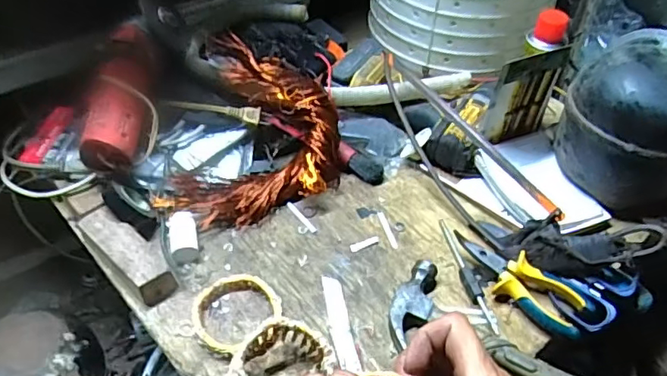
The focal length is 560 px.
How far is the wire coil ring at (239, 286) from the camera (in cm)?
57.5
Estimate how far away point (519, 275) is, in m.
0.583
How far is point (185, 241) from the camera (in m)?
0.618
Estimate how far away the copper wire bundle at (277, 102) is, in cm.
67.4
